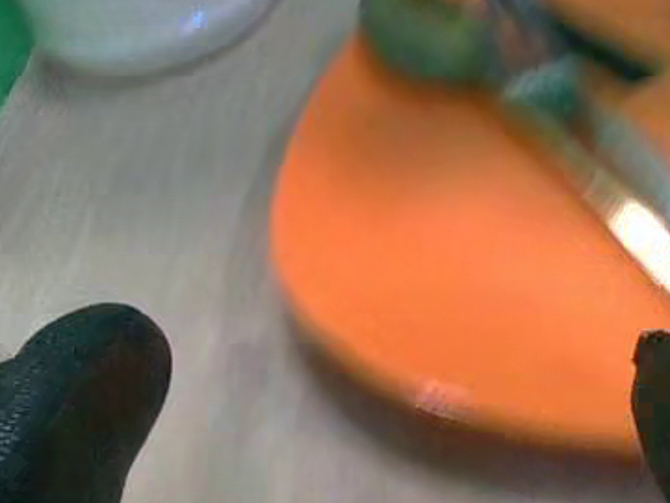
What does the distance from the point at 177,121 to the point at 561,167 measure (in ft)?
0.48

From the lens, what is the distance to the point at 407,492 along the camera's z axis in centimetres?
16.8

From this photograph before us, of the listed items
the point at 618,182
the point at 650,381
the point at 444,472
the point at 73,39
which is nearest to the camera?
the point at 650,381

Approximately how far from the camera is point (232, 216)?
0.813ft

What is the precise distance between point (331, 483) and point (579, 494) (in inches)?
2.18

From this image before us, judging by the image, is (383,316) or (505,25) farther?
(505,25)

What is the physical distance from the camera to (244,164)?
0.27 m

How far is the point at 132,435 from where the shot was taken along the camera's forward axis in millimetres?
91

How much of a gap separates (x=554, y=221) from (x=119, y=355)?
5.95 inches

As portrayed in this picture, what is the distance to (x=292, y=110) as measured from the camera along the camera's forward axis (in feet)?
0.92

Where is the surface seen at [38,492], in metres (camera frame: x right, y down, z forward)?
(-0.027, 0.022, 0.067)

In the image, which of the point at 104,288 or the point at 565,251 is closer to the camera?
the point at 565,251

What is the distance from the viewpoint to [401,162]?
236 millimetres

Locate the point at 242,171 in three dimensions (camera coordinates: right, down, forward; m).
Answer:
(-0.032, -0.027, 0.262)

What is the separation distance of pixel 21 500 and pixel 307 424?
0.13 metres

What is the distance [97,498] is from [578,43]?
226 mm

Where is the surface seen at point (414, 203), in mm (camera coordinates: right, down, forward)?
(24, -14, 224)

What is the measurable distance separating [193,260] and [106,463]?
0.16 meters

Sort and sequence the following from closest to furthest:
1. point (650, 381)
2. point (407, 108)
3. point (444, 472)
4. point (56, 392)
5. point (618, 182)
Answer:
point (56, 392)
point (650, 381)
point (444, 472)
point (618, 182)
point (407, 108)

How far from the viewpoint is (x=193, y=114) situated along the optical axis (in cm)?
29.4

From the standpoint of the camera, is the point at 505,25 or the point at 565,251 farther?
the point at 505,25

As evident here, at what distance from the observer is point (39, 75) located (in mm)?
335

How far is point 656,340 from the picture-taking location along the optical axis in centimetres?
9.8
